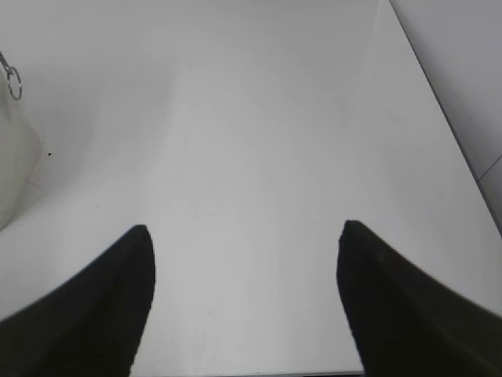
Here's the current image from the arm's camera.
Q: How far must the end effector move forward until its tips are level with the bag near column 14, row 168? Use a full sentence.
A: The along-axis distance from the fingertips to the bag near column 14, row 168 works out to 0.253m.
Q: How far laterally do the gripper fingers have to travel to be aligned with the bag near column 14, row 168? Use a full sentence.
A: Measured left/right from the fingertips, the bag near column 14, row 168 sits 0.224m to the left.
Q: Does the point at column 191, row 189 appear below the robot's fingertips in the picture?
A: No.
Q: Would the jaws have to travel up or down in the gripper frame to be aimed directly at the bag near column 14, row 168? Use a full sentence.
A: To aim directly at the bag near column 14, row 168, the end effector must shift, in its own frame, down.
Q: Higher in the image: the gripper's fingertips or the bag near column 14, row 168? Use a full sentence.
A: The bag near column 14, row 168 is higher in the image.
